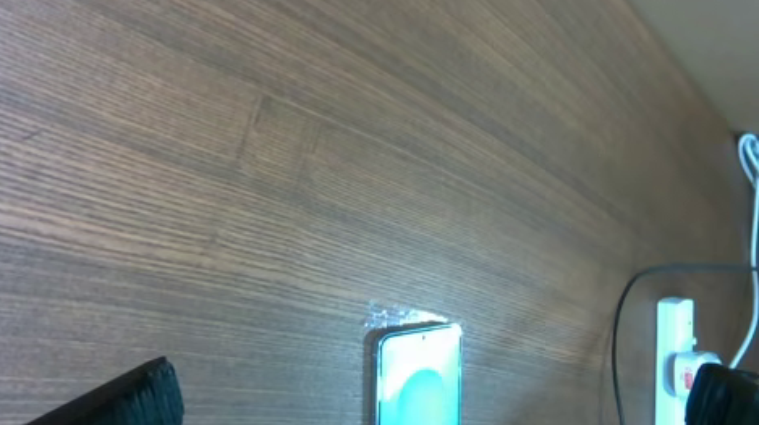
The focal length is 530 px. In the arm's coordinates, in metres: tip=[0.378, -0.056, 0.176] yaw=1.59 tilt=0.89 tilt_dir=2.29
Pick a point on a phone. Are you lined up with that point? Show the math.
Phone: at (418, 353)
Where the gripper would land if lowered vertically: (144, 294)
Error right in the image ≈ 0.160 m
Error up in the image ≈ -0.047 m
Image right, in the arm's axes = (cos(yaw), sin(yaw)) = (cos(1.59), sin(1.59)) = (-0.019, 1.000)
Image up, in the arm's axes = (-sin(yaw), cos(yaw)) = (-1.000, -0.019)
Move = error right × image right + error up × image up = 0.160 × (-0.019, 1.000) + (-0.047) × (-1.000, -0.019) = (0.044, 0.161) m
New position = tip + move = (0.378, -0.056) + (0.044, 0.161) = (0.422, 0.105) m
Length of the move = √(0.044² + 0.161²) = 0.167 m
Lined up (within 0.02 m)? 0.167 ≥ 0.02, so no
